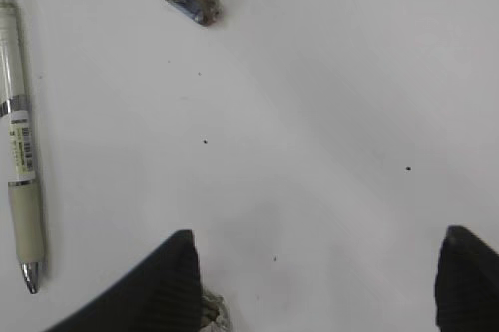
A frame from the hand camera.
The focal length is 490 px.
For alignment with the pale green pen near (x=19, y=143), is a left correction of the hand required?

Yes.

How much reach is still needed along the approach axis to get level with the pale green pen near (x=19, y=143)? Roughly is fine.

11 cm.

